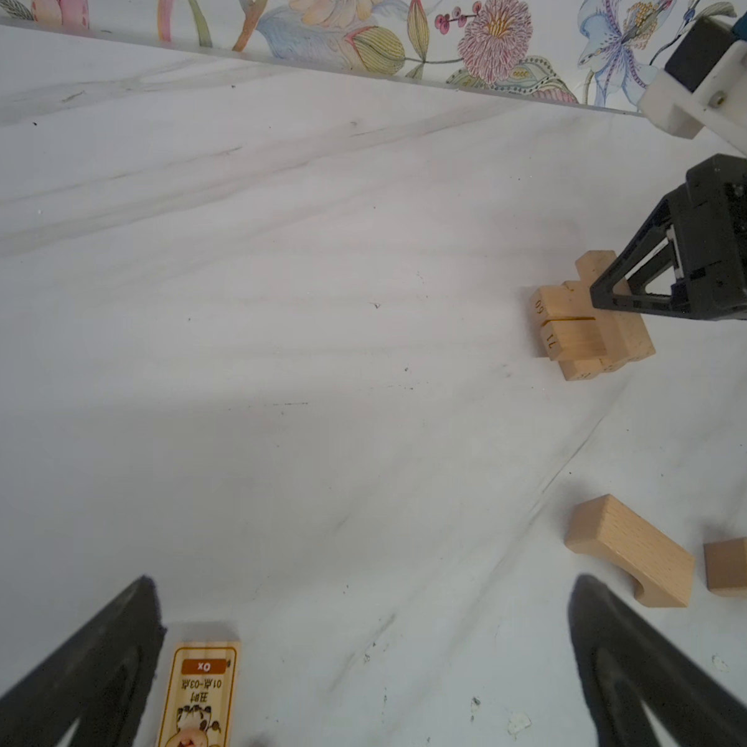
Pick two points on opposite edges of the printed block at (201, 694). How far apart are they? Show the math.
Physical size: about 2.8 cm
Opposite edges: (167, 690), (232, 698)
Size in pixels = sqrt((232 - 167)^2 + (698 - 690)^2) = 65 px
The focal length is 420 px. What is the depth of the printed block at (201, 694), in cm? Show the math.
Distance from the camera = focal length * physical size / size in pixels = 420 * 2.8 / 65 = 18.1 cm
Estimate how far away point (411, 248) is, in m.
0.35
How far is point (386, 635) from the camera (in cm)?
21.8
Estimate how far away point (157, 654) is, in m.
0.10
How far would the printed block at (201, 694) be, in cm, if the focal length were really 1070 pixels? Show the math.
Distance from the camera = focal length * physical size / size in pixels = 1070 * 2.8 / 65 = 46.1 cm
